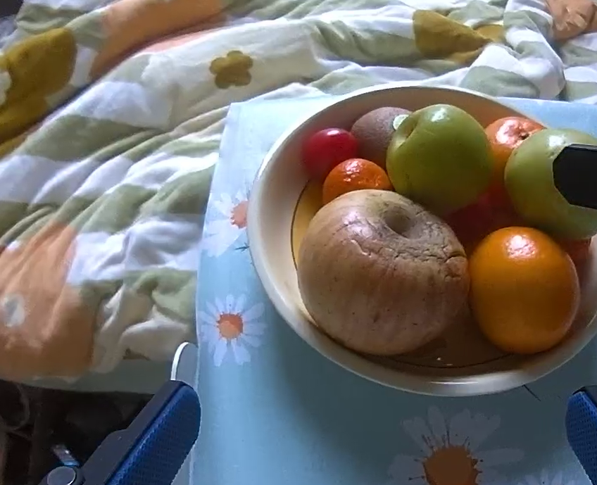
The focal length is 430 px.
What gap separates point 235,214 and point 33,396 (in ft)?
2.449

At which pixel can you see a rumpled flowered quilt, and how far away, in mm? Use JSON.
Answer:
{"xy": [71, 127], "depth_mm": 582}

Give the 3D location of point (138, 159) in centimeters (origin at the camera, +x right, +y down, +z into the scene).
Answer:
(-23.4, -11.9, 59.0)

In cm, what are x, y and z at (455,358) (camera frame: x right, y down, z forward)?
(7.1, 5.4, 18.6)

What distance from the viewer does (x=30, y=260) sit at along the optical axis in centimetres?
50.8

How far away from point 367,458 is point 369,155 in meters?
0.158

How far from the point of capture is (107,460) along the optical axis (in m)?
0.079

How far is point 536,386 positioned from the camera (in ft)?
0.605

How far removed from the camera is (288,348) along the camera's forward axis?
0.214 meters

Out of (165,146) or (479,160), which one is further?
(165,146)

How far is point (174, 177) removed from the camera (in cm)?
53.6

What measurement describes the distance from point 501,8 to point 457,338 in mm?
804

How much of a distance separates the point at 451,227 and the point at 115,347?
17.12 inches

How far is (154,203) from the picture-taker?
0.507m

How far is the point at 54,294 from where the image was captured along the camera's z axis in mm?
479

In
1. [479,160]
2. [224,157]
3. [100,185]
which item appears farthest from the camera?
[100,185]

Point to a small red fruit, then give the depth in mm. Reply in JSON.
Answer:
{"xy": [329, 148], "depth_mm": 239}

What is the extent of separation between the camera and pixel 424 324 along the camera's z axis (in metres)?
0.153

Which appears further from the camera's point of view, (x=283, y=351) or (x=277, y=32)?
(x=277, y=32)

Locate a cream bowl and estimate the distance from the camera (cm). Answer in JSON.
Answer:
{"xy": [276, 198], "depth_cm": 23.7}

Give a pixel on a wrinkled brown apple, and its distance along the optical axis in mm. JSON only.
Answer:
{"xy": [381, 272], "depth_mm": 151}
